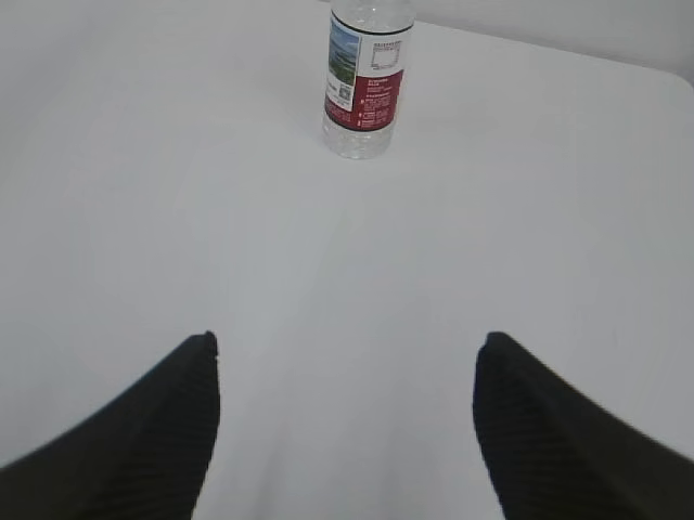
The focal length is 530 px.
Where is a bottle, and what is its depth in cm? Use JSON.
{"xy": [370, 29], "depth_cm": 37.2}
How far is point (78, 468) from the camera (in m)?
0.07
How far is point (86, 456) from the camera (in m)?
0.07
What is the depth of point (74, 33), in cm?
54.3
